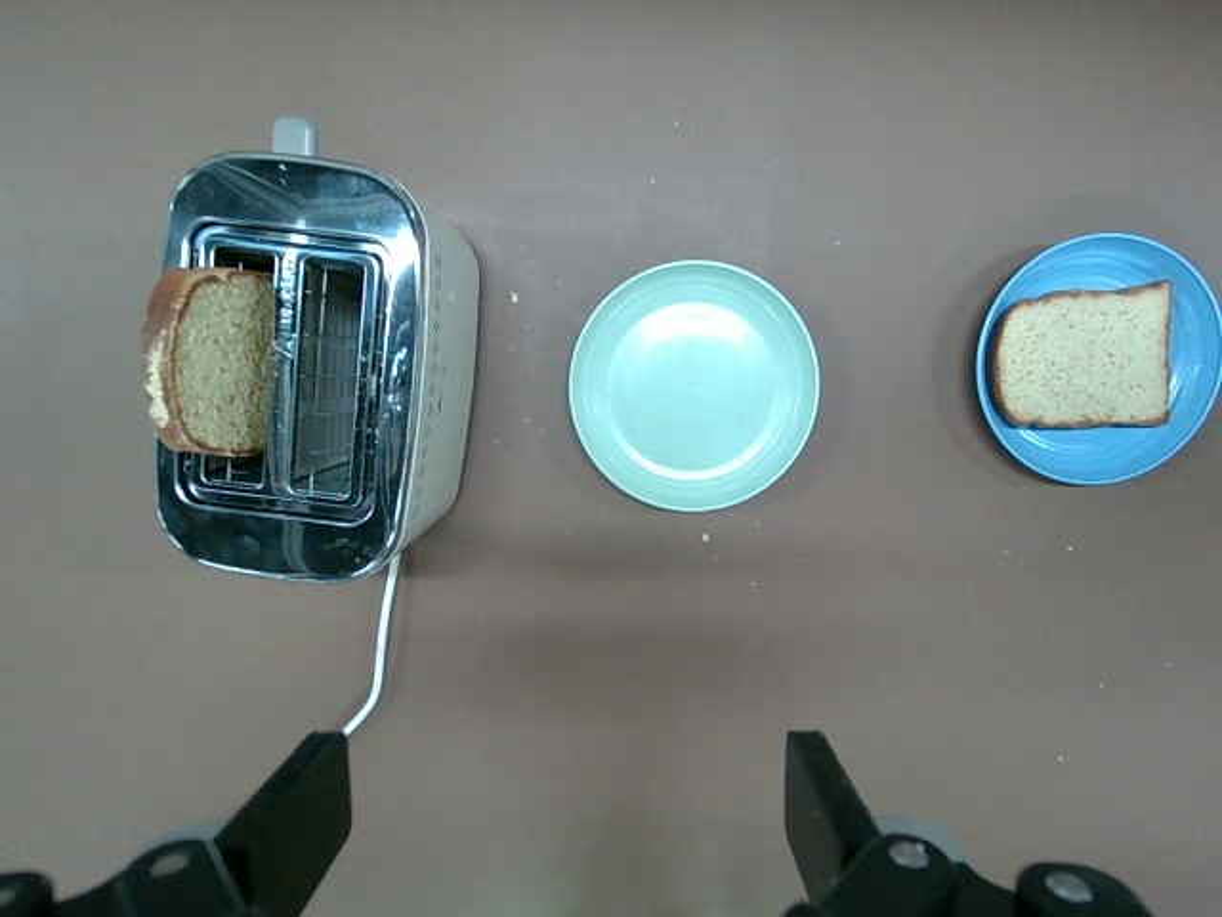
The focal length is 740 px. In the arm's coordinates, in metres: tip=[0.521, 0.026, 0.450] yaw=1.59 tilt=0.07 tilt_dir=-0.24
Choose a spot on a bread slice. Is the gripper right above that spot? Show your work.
Bread slice: pixel (210, 323)
Going straight down, the gripper lands at: (615, 456)
Offset right in the image ≈ -0.214 m
Offset up in the image ≈ 0.105 m
Image right, in the arm's axes = (cos(yaw), sin(yaw)) = (cos(1.59), sin(1.59)) = (-0.019, 1.000)
Image up, in the arm's axes = (-sin(yaw), cos(yaw)) = (-1.000, -0.019)
Move = offset right × image right + offset up × image up = -0.214 × (-0.019, 1.000) + 0.105 × (-1.000, -0.019) = (-0.101, -0.216) m
New position = tip + move = (0.521, 0.026) + (-0.101, -0.216) = (0.420, -0.190) m
Length of the move = √((-0.101)² + (-0.216)²) = 0.238 m
Lined up (within 0.02 m)? 0.238 ≥ 0.02, so no
